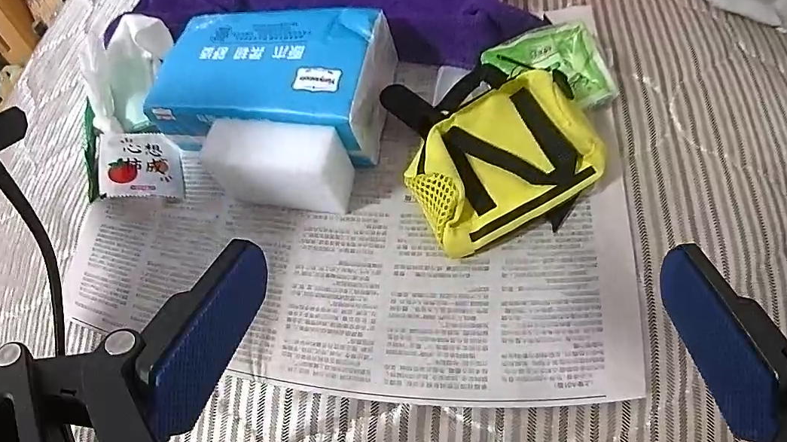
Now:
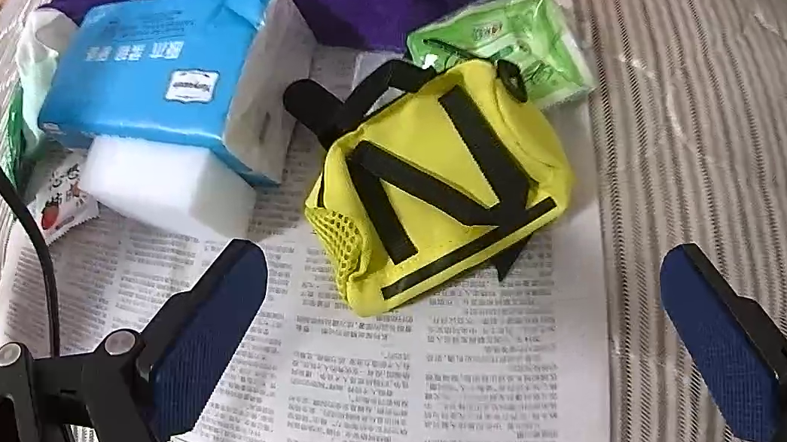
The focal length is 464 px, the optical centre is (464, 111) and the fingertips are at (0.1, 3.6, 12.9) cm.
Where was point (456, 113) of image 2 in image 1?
[522, 107]
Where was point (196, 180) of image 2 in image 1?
[325, 152]
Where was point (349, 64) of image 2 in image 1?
[430, 75]
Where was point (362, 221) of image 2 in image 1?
[457, 180]
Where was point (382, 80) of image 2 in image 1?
[476, 78]
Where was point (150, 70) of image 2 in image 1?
[273, 67]
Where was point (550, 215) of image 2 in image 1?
[592, 179]
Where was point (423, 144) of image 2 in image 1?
[498, 129]
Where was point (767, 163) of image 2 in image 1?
[748, 151]
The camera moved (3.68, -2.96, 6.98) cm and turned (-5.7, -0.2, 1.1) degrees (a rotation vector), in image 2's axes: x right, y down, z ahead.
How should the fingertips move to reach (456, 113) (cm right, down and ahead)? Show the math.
Same point in image 1: (522, 107)
Lens distortion: small
With the camera's turn undone = (522, 107) rotated by (5.7, 0.2, -1.1) degrees = (523, 59)
Shift in x = 523 − 456 = 67 px
Pixels from centre = 523 − 464 = 59 px
Depth = (focal length × move right − pixels from centre × move ahead) / shift = (464 × 3.68 − 59 × 6.98) / 67 = (1707.52 − 411.82) / 67 = 1295.7 / 67 = 19.3 cm
Right of the camera = (x − centre x) × depth / focal length = (456 − 464) × 19.3 / 464 = -0.3 cm
Down from the camera = (y − centre y) × depth / focal length = (113 − 111) × 19.3 / 464 = 0.1 cm
From the fingertips = (right, down, depth) − fingertips = (-0.3, 0.1, 19.3) − (0.1, 3.6, 12.9) = (-0.4, -3.5, 6.4) cm
Between the fingers? no
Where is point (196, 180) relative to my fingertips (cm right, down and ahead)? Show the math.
Same point in image 1: (325, 152)
Lens distortion: too large to triangulate
Depth by eye ≈ 16.3 cm
Right of the camera ≈ -10.8 cm
Down from the camera ≈ 2.8 cm
From the fingertips = (right, down, depth) − fingertips = (-10.8, 2.8, 16.3) − (0.1, 3.6, 12.9) = (-10.9, -0.8, 3.4) cm
Between the fingers? no
